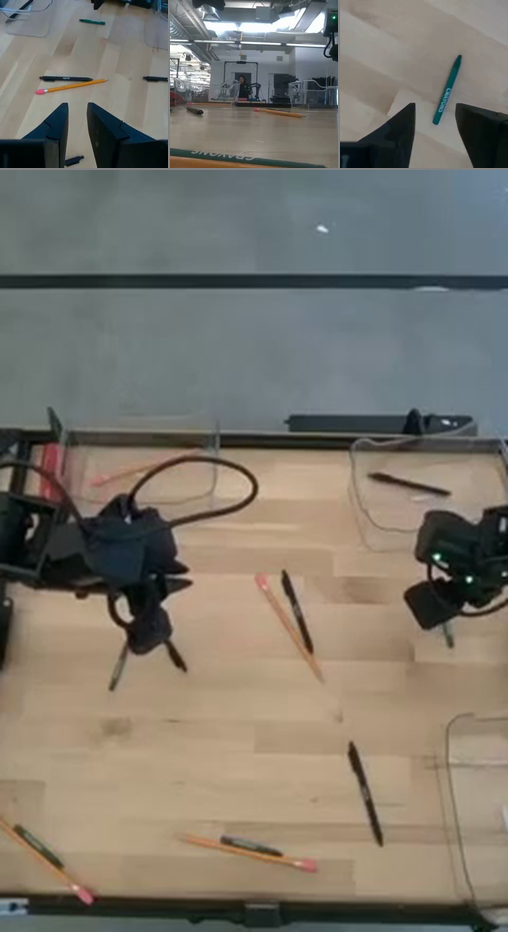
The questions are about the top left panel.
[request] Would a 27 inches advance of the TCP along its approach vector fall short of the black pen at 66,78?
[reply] no
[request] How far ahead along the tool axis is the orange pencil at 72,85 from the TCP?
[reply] 28.5 centimetres
